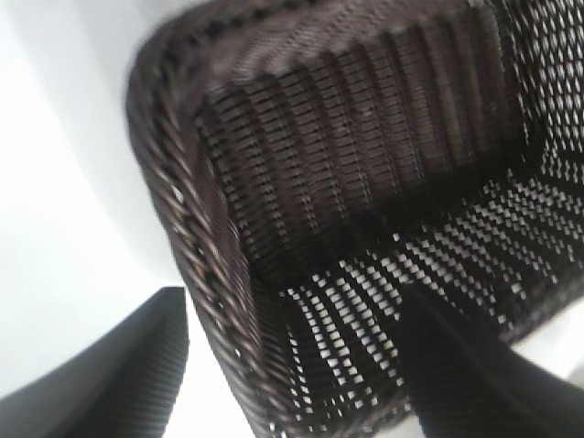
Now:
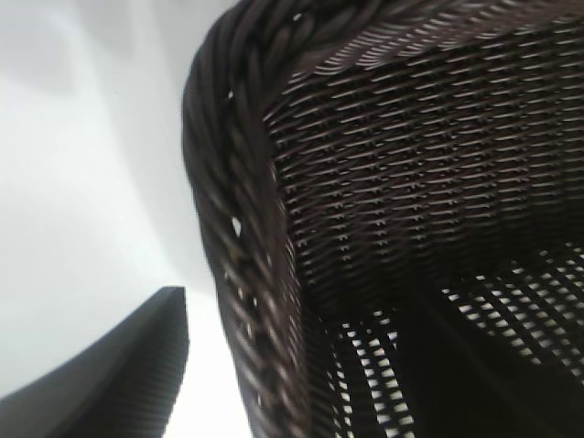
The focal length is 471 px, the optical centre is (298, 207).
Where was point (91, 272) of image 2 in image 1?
[62, 276]
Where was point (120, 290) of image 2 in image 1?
[90, 289]
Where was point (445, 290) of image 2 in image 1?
[369, 251]
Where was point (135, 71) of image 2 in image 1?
[83, 99]
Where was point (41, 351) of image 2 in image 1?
[25, 352]
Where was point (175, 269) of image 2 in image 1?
[137, 265]
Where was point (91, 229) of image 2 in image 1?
[58, 238]
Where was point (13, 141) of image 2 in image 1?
out of view
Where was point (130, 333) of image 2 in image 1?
on the gripper
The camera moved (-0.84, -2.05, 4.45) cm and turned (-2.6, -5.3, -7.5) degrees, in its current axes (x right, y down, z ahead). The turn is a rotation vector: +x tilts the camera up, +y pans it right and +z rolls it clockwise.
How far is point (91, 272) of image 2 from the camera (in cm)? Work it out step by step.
In image 1: (62, 276)
Lens distortion: small
Without the rotation = (62, 276) rotated by (2.6, 5.3, 7.5) degrees = (110, 225)
Parallax in y = 225 - 272 = -47 px
Pixels from centre = 225 - 207 = 18 px
Depth = (focal length * move down - pixels from centre * move ahead) / parallax = (471 * (-2.05) - 18 * 4.45) / (-47) = (-965.55 - 80.1) / (-47) = -1045.65 / (-47) = 22.2 cm
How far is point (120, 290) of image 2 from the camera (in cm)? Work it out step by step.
In image 1: (90, 289)
Lens distortion: small
Without the rotation = (90, 289) rotated by (2.6, 5.3, 7.5) degrees = (134, 241)
Parallax in y = 241 - 290 = -49 px
Pixels from centre = 241 - 207 = 34 px
Depth = (focal length * move down - pixels from centre * move ahead) / parallax = (471 * (-2.05) - 34 * 4.45) / (-49) = (-965.55 - 151.3) / (-49) = -1116.85 / (-49) = 22.8 cm
